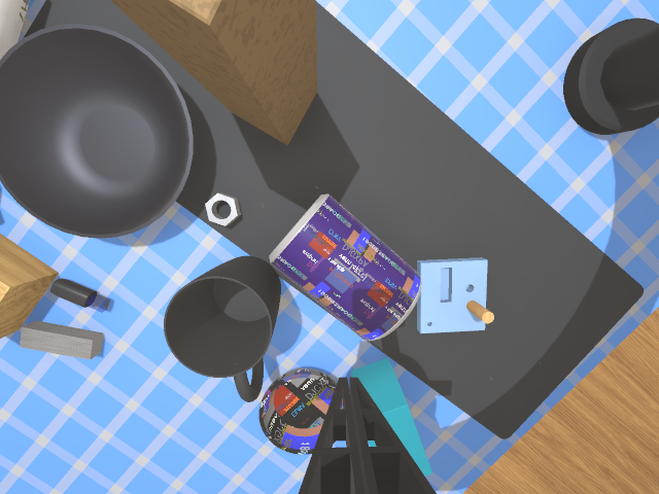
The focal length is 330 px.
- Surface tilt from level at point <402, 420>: 0°
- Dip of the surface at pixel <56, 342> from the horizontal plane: 0°
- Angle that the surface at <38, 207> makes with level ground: 65°
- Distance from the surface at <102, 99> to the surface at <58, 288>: 7 inches
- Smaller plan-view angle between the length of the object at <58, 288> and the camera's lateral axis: 26°
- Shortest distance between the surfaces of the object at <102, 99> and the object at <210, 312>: 2 inches
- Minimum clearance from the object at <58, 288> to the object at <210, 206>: 5 inches
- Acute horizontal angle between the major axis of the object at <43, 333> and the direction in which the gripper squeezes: 13°
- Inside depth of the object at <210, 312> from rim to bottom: 3 inches
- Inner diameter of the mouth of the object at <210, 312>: 3 inches
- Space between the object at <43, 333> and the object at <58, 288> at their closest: 1 inch
